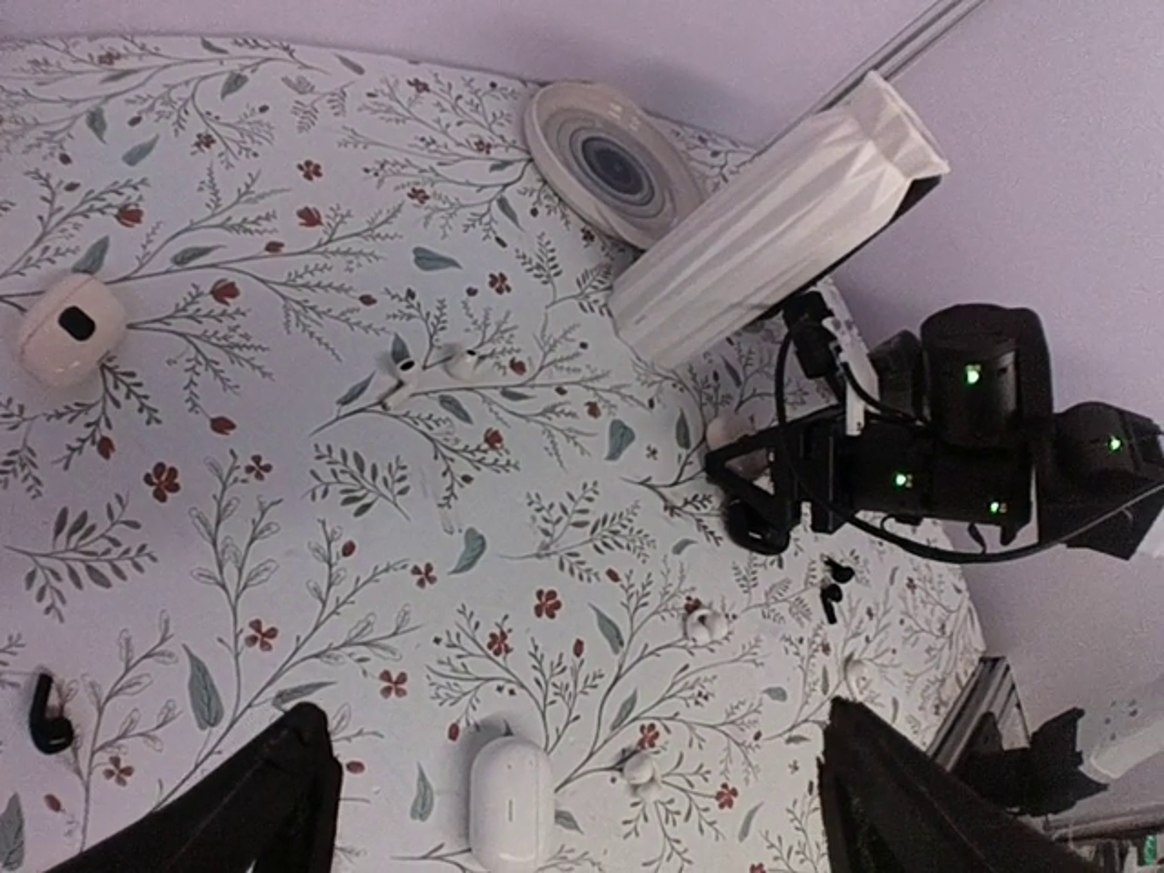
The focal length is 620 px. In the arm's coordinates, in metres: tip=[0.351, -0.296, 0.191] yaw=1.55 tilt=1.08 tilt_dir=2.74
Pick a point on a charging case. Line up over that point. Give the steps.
Charging case: pixel (511, 782)
Going straight down, the gripper lands at: (327, 729)
Offset right in the image ≈ 0.077 m
Offset up in the image ≈ -0.017 m
Image right, in the arm's axes = (cos(yaw), sin(yaw)) = (cos(1.55), sin(1.55)) = (0.021, 1.000)
Image up, in the arm's axes = (-sin(yaw), cos(yaw)) = (-1.000, 0.021)
Move = offset right × image right + offset up × image up = 0.077 × (0.021, 1.000) + (-0.017) × (-1.000, 0.021) = (0.019, 0.077) m
Goal = tip + move = (0.351, -0.296) + (0.019, 0.077) = (0.370, -0.219) m
Length of the move = √(0.019² + 0.077²) = 0.079 m
Already lined up (within 0.02 m)? 0.079 ≥ 0.02, so no
